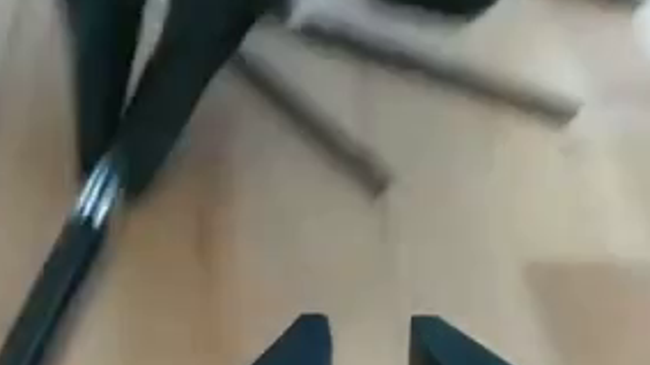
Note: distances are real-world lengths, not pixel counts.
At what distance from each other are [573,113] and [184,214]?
0.150 metres

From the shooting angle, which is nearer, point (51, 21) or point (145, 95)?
point (145, 95)

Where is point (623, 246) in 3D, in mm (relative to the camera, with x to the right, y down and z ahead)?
(96, 21, 240)

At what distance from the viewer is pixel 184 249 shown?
0.701 ft

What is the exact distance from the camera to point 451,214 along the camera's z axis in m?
0.238

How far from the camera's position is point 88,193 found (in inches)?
8.46

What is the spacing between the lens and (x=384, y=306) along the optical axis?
21.1 centimetres

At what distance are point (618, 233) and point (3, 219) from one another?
191 millimetres

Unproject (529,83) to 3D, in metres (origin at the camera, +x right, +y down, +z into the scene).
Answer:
(0.077, -0.037, 0.286)

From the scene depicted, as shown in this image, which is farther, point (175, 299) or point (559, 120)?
point (559, 120)

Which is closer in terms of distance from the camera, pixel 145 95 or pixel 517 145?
pixel 145 95

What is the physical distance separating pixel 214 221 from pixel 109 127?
0.041 meters

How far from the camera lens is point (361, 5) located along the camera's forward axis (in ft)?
0.991

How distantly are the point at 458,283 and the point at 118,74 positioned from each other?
0.116 metres

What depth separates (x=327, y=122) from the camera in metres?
0.256

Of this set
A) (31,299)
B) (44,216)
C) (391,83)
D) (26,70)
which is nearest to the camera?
(31,299)

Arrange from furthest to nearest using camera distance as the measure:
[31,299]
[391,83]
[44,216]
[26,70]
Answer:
[391,83]
[26,70]
[44,216]
[31,299]

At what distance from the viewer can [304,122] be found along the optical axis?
254 mm

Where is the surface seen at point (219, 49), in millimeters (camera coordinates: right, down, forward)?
(-30, -37, 211)

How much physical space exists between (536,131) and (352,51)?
0.241 ft

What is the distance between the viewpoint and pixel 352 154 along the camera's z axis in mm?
248

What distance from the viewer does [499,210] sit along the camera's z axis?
24.2 centimetres

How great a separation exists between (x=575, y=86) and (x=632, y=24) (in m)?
0.057
